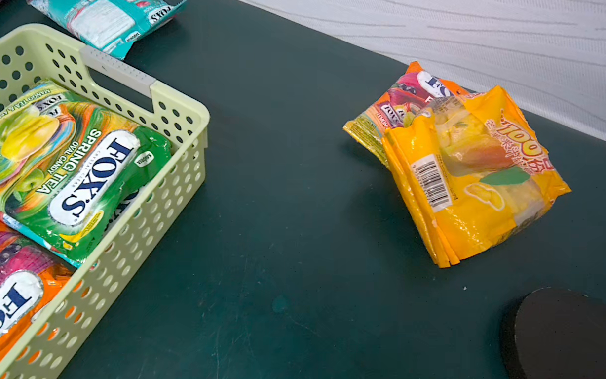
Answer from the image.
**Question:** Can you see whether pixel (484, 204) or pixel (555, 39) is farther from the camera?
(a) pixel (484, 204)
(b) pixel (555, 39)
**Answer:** b

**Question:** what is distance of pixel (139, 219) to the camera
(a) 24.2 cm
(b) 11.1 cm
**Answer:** a

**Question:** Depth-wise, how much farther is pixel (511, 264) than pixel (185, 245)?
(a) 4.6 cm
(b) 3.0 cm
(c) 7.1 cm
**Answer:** c

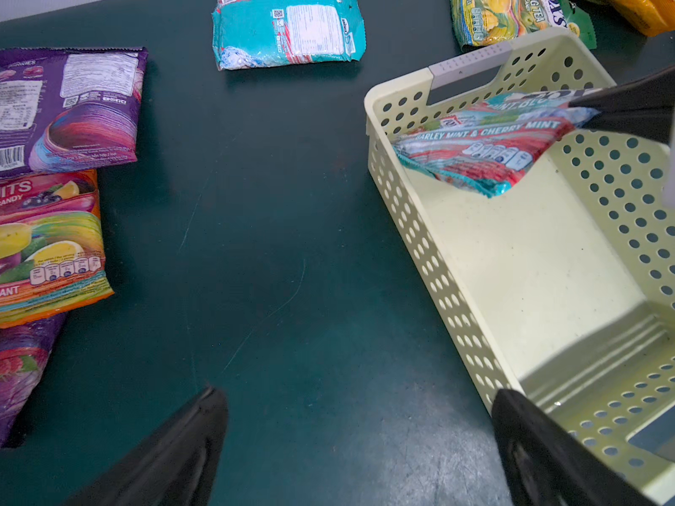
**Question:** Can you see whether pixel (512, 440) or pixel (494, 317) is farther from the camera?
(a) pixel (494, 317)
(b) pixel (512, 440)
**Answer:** a

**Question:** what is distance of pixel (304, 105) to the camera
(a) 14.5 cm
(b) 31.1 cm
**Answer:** b

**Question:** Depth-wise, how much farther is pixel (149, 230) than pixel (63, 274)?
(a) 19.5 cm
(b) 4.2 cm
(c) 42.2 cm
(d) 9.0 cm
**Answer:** b

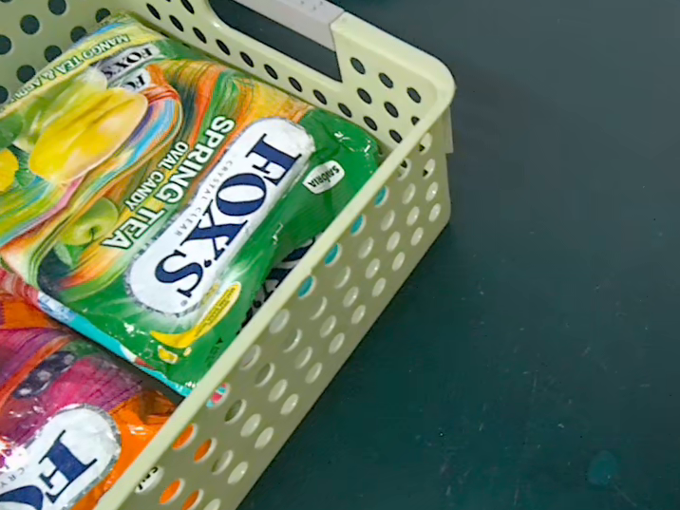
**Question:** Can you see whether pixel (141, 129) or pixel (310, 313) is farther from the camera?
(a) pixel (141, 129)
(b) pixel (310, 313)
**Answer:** a

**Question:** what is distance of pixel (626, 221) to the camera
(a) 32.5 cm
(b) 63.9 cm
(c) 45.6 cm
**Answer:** a

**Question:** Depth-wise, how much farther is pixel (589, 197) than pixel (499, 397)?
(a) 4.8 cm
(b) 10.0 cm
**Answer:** a

